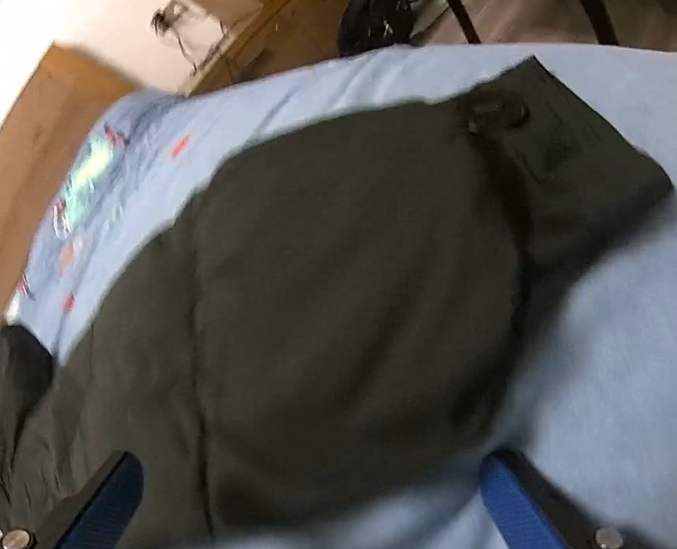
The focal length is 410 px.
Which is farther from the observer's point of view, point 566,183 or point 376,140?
point 376,140

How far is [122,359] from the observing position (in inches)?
6.90

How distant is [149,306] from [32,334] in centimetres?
52.7

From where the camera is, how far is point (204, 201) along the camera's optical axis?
0.179m

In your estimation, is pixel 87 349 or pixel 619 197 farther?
pixel 87 349

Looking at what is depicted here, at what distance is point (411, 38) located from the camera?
126.8cm

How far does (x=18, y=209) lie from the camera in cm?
125.5

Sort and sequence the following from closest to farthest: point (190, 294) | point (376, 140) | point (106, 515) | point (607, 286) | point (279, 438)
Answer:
point (106, 515) → point (607, 286) → point (279, 438) → point (376, 140) → point (190, 294)

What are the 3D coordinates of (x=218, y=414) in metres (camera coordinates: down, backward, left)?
(0.048, -0.129, 0.041)

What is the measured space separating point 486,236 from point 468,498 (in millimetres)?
69

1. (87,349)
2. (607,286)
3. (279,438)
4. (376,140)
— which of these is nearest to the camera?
(607,286)

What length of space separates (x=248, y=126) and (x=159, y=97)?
100.9 cm

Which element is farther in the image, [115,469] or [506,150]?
[506,150]

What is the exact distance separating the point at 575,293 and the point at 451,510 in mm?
68

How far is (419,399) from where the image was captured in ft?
0.324

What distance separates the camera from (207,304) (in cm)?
15.0

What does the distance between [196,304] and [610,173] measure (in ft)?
0.501

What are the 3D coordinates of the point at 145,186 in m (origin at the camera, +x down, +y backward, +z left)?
(-0.145, -0.575, 0.296)

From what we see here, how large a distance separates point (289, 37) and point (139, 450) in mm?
1485

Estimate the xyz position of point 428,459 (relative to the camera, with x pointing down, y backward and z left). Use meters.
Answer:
(0.048, -0.098, -0.025)

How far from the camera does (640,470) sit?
0.218 feet

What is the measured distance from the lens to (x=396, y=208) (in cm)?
11.8

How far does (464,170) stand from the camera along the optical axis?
0.367 ft
